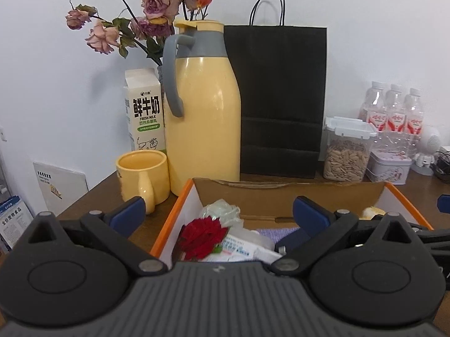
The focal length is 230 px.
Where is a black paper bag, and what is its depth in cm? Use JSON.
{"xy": [279, 101], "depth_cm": 46.8}
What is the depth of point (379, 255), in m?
0.054
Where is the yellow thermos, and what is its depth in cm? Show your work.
Location: (203, 111)
Opposite edges: (163, 108), (240, 104)
Apparent size = sqrt((240 - 163)^2 + (108 - 104)^2) = 77 px
Actual size: about 13.2 cm
Depth = focal length * actual size / apparent size = 230 * 13.2 / 77 = 39.4 cm
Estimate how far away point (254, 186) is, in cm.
33.6
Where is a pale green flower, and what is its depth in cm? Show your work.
Location: (221, 210)
Opposite edges: (206, 205), (243, 222)
Apparent size = sqrt((243 - 206)^2 + (222 - 205)^2) = 41 px
Actual size: about 5.3 cm
Depth = focal length * actual size / apparent size = 230 * 5.3 / 41 = 29.7 cm
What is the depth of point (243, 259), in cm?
22.0
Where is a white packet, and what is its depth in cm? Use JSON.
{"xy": [243, 249], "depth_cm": 23.5}
